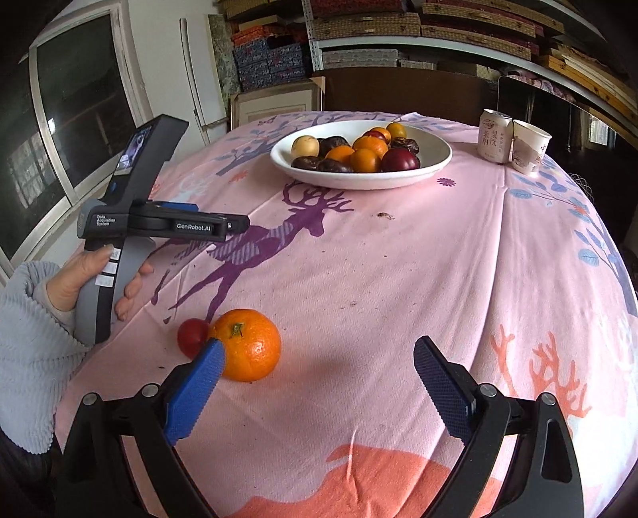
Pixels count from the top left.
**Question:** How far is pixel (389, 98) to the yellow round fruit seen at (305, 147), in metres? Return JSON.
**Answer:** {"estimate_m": 0.995}

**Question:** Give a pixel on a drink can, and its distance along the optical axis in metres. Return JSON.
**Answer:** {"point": [493, 138], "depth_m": 0.287}

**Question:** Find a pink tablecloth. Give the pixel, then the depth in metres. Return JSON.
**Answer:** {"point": [399, 279], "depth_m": 0.181}

